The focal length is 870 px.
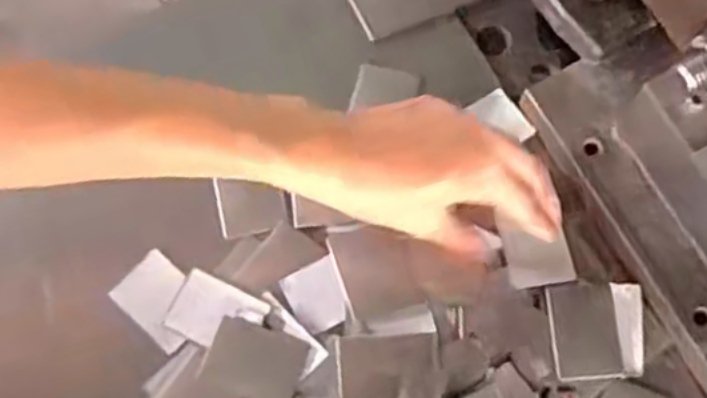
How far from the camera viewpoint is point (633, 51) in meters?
0.472

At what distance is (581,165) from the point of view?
1.526ft

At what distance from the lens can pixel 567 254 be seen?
1.492 ft

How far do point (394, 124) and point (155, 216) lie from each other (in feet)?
0.690

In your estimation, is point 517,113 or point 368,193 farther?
point 517,113

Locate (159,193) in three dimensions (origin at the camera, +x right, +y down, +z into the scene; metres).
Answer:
(-0.120, -0.003, 0.542)

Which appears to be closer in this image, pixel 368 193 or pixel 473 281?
pixel 368 193

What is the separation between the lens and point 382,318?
17.52 inches

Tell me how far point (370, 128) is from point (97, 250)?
0.225 metres

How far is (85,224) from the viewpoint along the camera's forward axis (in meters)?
0.529

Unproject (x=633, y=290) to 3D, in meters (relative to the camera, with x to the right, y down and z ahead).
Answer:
(0.149, 0.049, 0.453)

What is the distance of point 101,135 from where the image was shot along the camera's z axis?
0.354m

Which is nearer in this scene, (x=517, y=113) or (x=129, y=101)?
(x=129, y=101)

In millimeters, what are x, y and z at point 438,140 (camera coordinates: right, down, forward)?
(39, -26, 392)

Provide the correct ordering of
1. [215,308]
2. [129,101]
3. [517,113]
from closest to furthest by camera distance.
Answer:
[129,101] → [215,308] → [517,113]

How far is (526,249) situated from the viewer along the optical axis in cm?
45.8

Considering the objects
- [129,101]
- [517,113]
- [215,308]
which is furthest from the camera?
[517,113]

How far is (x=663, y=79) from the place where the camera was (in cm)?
41.5

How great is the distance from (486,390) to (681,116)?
161mm

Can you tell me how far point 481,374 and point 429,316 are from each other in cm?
5.4

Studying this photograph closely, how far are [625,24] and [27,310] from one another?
38.0 centimetres

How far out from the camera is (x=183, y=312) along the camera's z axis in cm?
45.0

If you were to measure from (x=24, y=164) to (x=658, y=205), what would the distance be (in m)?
0.309
